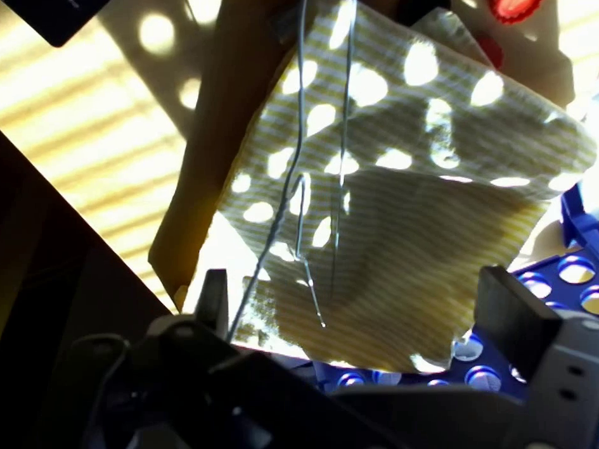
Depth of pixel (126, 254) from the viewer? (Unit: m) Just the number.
0.419
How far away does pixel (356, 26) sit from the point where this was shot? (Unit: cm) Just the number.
26.5
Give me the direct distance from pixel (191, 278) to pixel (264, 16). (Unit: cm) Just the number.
25.7
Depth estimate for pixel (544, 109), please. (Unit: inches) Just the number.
12.1
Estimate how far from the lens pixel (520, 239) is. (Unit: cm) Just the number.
34.1
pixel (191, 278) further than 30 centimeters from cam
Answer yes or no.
yes
